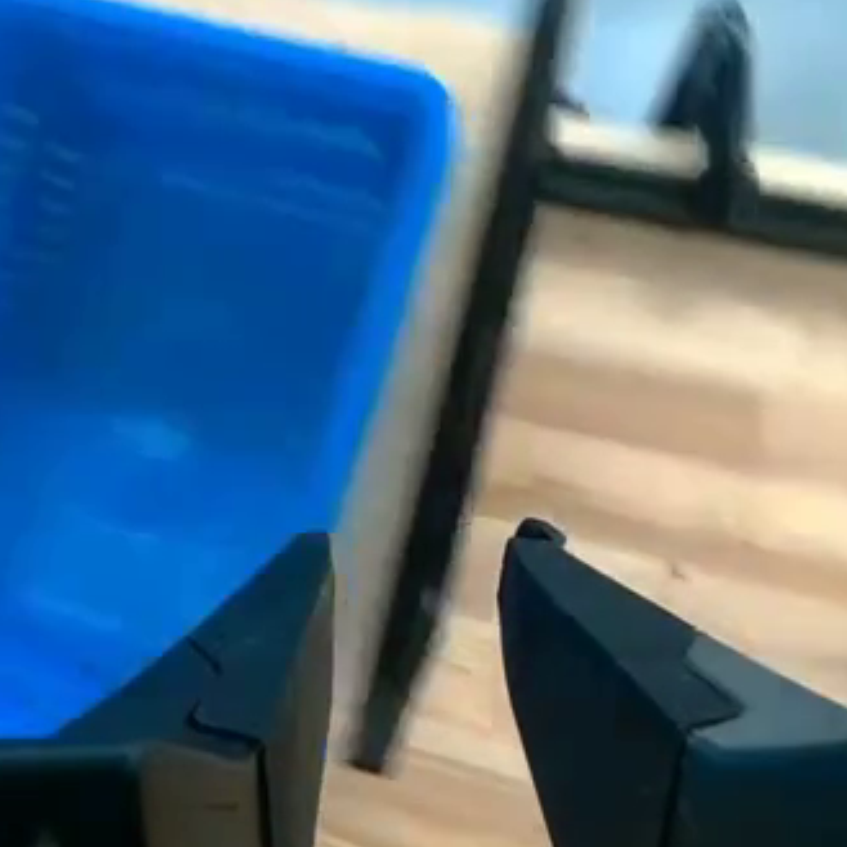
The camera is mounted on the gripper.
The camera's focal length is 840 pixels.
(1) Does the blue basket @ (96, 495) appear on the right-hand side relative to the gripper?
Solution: No.
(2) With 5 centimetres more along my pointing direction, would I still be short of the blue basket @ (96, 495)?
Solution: Yes.
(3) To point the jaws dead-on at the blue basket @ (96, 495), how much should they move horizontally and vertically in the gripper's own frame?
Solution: Left: 7.4 centimetres and down: 3.8 centimetres.
